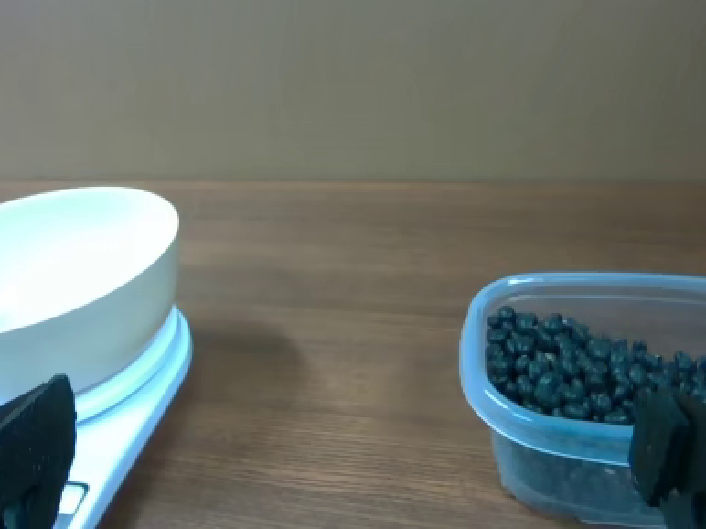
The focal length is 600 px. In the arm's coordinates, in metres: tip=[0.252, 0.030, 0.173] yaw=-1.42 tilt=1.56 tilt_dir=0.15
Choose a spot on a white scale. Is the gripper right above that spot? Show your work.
White scale: at (123, 403)
Going straight down, the gripper lands: below the image
Gap right in the image ≈ -0.144 m
Gap up in the image ≈ 0.175 m
Image right, in the arm's axes = (cos(yaw), sin(yaw)) = (cos(-1.42), sin(-1.42)) = (0.150, -0.989)
Image up, in the arm's axes = (-sin(yaw), cos(yaw)) = (0.989, 0.150)
Move = gap right · image right + gap up · image up = -0.144 · (0.150, -0.989) + 0.175 · (0.989, 0.150) = (0.151, 0.169) m
Target = tip + move = (0.252, 0.030) + (0.151, 0.169) = (0.403, 0.199) m
Length of the move = √(0.151² + 0.169²) = 0.227 m
Lined up (within 0.02 m)? 0.227 ≥ 0.02, so no
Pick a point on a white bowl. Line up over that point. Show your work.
White bowl: at (22, 297)
Going straight down, the gripper lands: below the image
Gap right in the image ≈ -0.237 m
Gap up in the image ≈ 0.251 m
Image right, in the arm's axes = (cos(yaw), sin(yaw)) = (cos(-1.42), sin(-1.42)) = (0.150, -0.989)
Image up, in the arm's axes = (-sin(yaw), cos(yaw)) = (0.989, 0.150)
Move = gap right · image right + gap up · image up = -0.237 · (0.150, -0.989) + 0.251 · (0.989, 0.150) = (0.213, 0.272) m
Target = tip + move = (0.252, 0.030) + (0.213, 0.272) = (0.465, 0.302) m
Length of the move = √(0.213² + 0.272²) = 0.345 m
Lined up before the move (within 0.02 m)? 0.345 ≥ 0.02, so no
